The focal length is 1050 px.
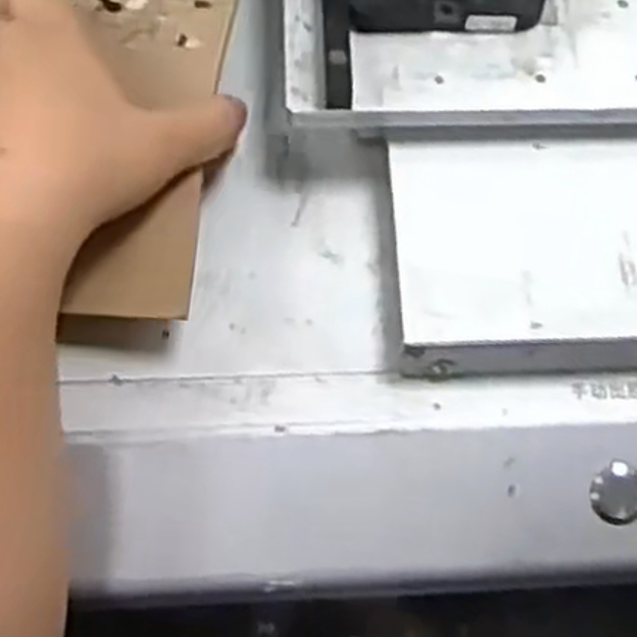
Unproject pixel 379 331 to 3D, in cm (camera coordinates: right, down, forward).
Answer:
(2.3, 0.5, 39.8)

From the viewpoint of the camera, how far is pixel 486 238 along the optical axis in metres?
0.391

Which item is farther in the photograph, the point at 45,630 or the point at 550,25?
the point at 550,25

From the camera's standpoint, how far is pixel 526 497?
1.258 ft

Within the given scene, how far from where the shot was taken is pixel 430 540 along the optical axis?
0.383 m

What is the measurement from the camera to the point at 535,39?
41.3 cm

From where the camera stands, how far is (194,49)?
433 mm

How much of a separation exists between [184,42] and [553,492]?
0.766 ft

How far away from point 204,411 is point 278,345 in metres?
0.037

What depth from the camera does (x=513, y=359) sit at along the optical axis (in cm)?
38.2

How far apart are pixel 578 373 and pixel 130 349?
167 millimetres

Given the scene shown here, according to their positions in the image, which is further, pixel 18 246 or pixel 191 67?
pixel 191 67

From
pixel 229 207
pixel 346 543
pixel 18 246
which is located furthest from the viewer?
pixel 229 207

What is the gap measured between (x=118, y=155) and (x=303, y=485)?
13.2cm

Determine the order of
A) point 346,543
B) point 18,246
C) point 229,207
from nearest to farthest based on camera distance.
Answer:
point 18,246, point 346,543, point 229,207

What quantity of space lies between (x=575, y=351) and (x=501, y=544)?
0.075 metres

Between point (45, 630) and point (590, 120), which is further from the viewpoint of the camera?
point (590, 120)

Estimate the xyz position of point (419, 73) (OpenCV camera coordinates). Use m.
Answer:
(0.039, -0.096, 0.406)

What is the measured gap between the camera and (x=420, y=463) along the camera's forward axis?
381 millimetres

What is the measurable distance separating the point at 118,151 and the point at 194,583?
0.153 meters

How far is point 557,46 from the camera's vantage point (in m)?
0.413

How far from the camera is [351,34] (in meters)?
0.407

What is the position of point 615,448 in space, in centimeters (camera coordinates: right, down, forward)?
(11.0, 4.8, 38.6)
